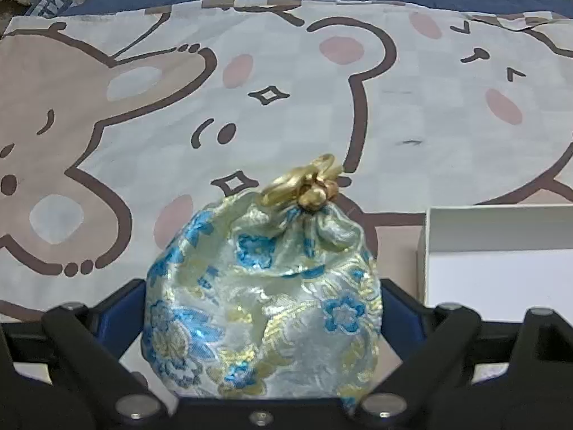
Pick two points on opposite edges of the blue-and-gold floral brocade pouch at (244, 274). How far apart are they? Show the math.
Real size ~ 6.9 cm
Endpoints: (149, 270), (378, 281)
Size in the image = sqrt((378 - 149)**2 + (281 - 270)**2) = 229 px
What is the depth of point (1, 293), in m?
0.295
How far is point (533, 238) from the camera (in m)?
0.240
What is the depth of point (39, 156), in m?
0.389
